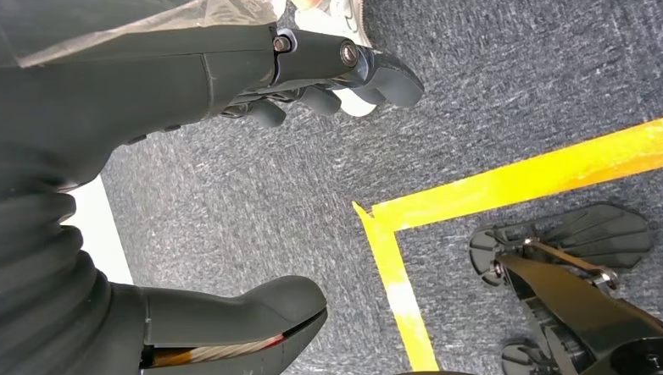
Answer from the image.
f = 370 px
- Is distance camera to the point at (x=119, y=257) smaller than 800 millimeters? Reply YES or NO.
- NO.
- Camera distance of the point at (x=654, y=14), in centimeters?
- 45.8 centimeters.
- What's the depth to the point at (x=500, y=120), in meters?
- 0.569 meters.
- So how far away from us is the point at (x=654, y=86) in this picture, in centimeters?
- 46.7 centimeters.
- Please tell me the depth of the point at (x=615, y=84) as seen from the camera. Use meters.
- 0.487 meters.
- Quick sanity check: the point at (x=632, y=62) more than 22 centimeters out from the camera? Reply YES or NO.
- YES.
